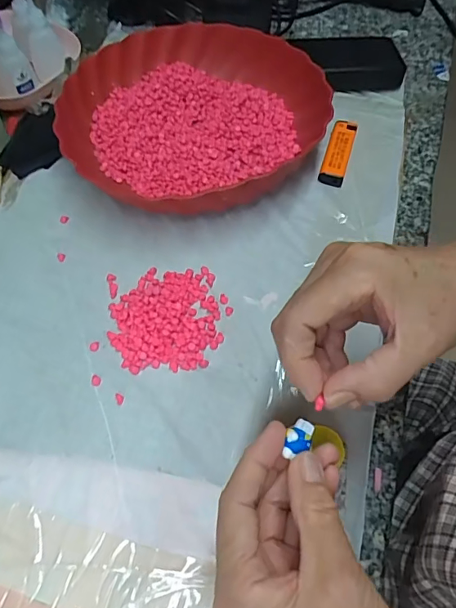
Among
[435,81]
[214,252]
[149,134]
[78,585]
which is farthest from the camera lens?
[435,81]

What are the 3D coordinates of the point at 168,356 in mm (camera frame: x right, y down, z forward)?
(-44, 39, 341)

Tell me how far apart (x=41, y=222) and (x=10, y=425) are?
185 millimetres

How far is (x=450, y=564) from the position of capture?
22.2cm

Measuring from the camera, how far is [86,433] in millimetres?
313

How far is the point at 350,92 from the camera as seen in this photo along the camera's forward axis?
519mm

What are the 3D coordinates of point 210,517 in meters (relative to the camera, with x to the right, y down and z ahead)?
(-0.011, 0.133, 0.287)

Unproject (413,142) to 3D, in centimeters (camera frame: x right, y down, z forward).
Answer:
(19.2, -16.8, 47.9)

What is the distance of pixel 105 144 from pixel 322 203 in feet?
0.709

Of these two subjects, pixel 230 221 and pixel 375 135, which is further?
pixel 375 135

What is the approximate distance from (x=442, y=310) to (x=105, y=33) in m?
0.571

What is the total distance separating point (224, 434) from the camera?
0.312m

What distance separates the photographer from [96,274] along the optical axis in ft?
1.262

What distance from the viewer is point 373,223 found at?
1.347 feet

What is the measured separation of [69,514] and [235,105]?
1.271ft

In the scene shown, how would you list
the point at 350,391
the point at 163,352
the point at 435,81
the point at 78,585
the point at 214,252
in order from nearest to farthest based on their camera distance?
the point at 350,391
the point at 78,585
the point at 163,352
the point at 214,252
the point at 435,81

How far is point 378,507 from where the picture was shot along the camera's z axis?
30.0 cm

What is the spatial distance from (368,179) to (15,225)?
0.328 meters

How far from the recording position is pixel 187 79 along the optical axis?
0.499 meters

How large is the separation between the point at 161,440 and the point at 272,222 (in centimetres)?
21.0

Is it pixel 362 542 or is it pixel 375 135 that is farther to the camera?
pixel 375 135

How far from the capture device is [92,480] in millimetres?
298

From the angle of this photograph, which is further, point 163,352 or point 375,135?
point 375,135
